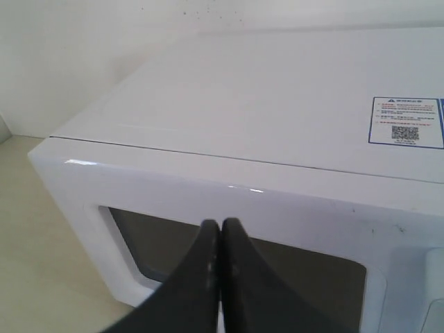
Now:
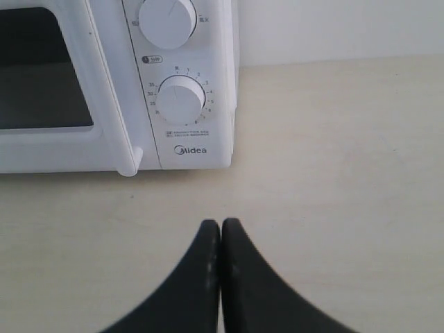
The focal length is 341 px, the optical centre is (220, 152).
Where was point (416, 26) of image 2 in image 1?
out of view
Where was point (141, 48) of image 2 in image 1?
out of view
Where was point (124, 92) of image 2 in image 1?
out of view
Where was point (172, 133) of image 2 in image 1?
out of view
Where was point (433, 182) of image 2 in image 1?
out of view
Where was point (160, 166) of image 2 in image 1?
out of view
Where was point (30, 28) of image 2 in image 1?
[326, 272]
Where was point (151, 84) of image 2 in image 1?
out of view
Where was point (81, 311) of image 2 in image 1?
out of view
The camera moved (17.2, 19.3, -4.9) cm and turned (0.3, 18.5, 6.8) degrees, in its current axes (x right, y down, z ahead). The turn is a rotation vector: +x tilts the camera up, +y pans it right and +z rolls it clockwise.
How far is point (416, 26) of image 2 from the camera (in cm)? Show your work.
Same point in image 1: out of view, so can't triangulate
Estimated depth ≈ 60.1 cm
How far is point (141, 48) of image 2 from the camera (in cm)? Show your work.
Same point in image 1: out of view, so can't triangulate
Estimated depth ≈ 30.9 cm
